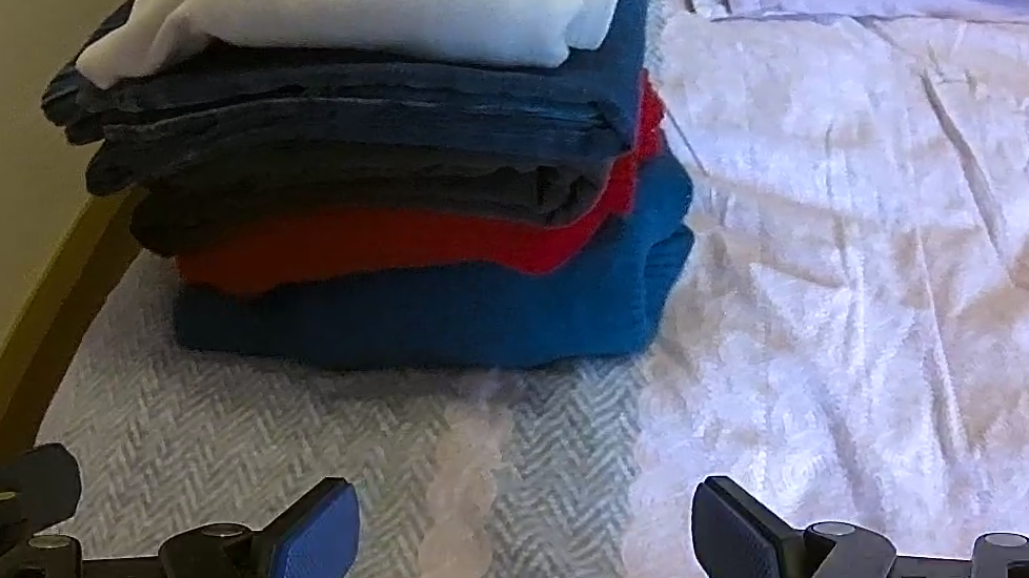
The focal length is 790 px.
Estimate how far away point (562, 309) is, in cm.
37.1
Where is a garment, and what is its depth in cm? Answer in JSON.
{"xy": [592, 308], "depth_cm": 36.9}
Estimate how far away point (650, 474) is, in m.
0.341
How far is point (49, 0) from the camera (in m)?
1.258
